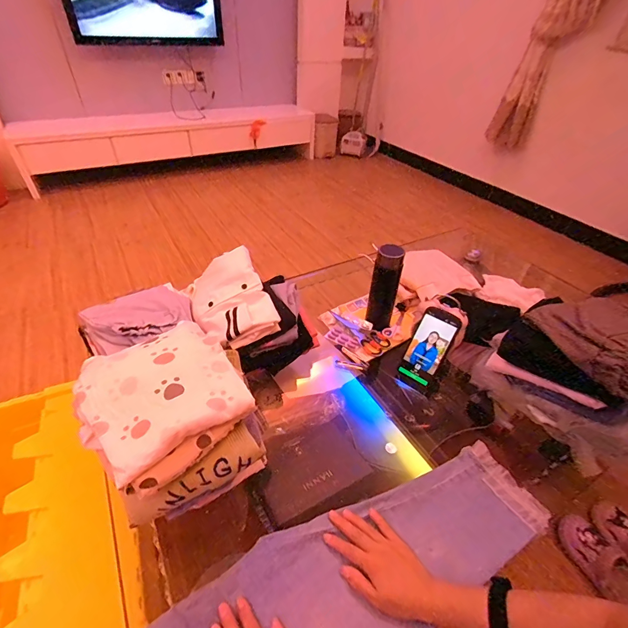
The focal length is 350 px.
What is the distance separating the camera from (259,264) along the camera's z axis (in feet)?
6.52

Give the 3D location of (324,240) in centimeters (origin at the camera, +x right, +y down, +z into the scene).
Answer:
(6.0, -41.9, 202.8)

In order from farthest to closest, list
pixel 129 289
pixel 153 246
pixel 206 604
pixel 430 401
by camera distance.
pixel 153 246, pixel 129 289, pixel 430 401, pixel 206 604

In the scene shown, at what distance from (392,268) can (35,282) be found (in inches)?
69.22

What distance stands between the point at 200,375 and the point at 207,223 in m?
1.99

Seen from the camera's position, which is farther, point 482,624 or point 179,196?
point 179,196

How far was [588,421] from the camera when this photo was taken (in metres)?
0.64

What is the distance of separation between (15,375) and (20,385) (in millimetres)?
71

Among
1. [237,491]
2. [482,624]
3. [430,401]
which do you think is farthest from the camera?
[430,401]

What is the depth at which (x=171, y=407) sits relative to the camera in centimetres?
42.1

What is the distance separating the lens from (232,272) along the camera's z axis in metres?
0.77

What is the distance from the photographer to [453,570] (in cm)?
50.4

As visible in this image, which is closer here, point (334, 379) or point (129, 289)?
point (334, 379)

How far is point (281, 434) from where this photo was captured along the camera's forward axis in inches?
30.08

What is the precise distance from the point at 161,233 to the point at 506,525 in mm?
2110

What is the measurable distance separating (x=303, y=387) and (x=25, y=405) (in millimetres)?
663

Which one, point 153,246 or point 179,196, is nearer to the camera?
point 153,246

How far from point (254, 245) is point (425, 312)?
155.4cm

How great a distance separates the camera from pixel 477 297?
0.96 meters

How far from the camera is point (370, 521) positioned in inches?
21.12

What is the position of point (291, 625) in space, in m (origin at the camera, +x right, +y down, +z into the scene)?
(-0.029, 0.397, 0.451)

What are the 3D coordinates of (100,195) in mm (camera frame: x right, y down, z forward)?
(-1466, -810, 2424)

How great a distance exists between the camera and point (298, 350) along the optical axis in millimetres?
741
